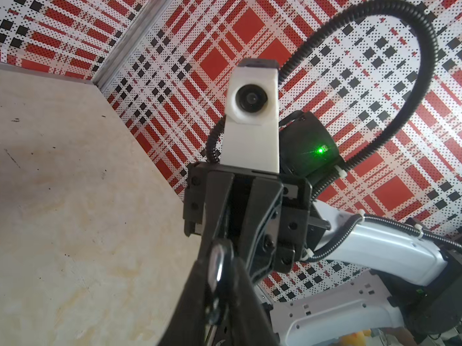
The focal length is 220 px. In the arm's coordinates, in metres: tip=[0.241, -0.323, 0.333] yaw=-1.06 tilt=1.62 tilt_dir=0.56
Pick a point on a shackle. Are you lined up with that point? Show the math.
Shackle: at (216, 259)
Going straight down, the gripper lands: below the picture
Error right in the picture ≈ -0.009 m
Error up in the picture ≈ -0.006 m (measured parallel to the ground, though from here the point appears above the landing spot)
Picture right, in the arm's axes = (cos(yaw), sin(yaw)) = (cos(-1.06), sin(-1.06)) = (0.489, -0.872)
Picture up, in the arm's axes = (-sin(yaw), cos(yaw)) = (0.872, 0.489)
Move = error right × picture right + error up × picture up = -0.009 × (0.489, -0.872) + (-0.006) × (0.872, 0.489) = (-0.010, 0.005) m
Goal = tip + move = (0.241, -0.323) + (-0.010, 0.005) = (0.231, -0.318) m
Length of the move = √((-0.010)² + 0.005²) = 0.011 m
Lined up (within 0.02 m)? 0.011 < 0.02, so yes
